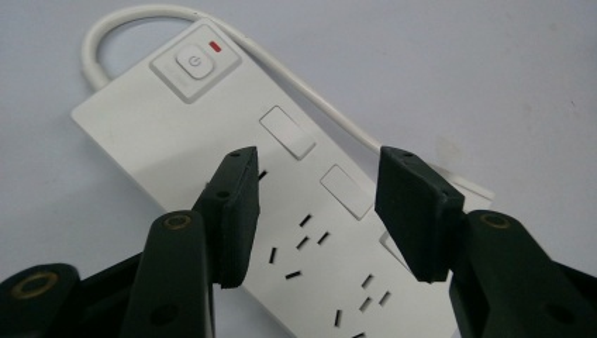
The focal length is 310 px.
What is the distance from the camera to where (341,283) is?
15.1 centimetres

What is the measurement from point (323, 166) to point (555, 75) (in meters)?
0.231

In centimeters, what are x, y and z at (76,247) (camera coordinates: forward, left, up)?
(15.0, 11.0, -3.8)

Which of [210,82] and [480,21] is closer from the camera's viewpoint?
[210,82]

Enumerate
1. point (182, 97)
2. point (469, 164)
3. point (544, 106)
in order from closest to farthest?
point (182, 97)
point (469, 164)
point (544, 106)

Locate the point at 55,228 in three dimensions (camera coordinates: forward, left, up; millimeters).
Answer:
(149, 120, -29)

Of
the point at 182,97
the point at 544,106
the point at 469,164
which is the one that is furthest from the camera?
the point at 544,106

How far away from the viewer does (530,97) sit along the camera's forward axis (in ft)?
0.782

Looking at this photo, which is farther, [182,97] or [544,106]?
[544,106]

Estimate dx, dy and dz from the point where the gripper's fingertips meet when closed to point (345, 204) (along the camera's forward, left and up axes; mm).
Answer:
(46, -15, -11)

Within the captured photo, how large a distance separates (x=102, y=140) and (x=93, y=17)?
8.4cm

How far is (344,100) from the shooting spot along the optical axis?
0.198 metres

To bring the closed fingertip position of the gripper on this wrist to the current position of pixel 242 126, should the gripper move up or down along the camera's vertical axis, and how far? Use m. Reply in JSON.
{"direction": "up", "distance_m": 0.029}

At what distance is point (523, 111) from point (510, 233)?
21.3 centimetres

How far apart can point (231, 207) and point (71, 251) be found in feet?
0.405

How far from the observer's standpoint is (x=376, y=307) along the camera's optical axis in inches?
6.03

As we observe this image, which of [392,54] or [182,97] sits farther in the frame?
[392,54]

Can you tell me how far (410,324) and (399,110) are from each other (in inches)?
5.12

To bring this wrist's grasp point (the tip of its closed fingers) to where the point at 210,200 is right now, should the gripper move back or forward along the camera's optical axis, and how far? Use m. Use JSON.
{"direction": "back", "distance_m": 0.036}

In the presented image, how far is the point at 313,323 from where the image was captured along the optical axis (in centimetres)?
14.5

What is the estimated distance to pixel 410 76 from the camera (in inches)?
8.43

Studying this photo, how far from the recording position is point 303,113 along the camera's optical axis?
0.164 meters

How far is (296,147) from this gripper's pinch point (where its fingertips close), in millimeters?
49

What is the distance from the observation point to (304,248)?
15.1 cm

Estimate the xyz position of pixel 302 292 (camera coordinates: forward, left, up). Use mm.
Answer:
(146, -2, -59)

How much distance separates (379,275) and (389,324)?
0.080 feet

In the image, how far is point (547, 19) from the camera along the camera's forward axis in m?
0.262
